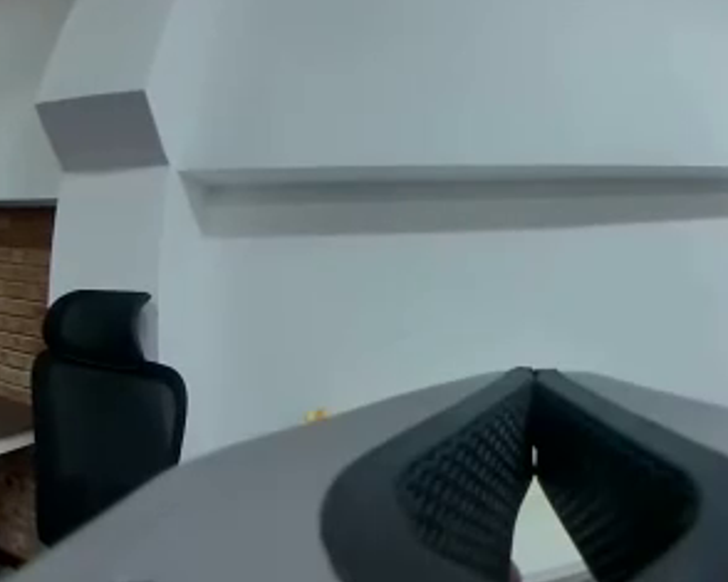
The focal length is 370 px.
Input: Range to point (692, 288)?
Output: 93 cm
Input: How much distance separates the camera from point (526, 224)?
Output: 102 cm
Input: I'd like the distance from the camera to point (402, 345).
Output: 107 cm
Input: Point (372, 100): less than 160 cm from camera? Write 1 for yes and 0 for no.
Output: 1
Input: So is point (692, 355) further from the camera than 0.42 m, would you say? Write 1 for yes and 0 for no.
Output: 1
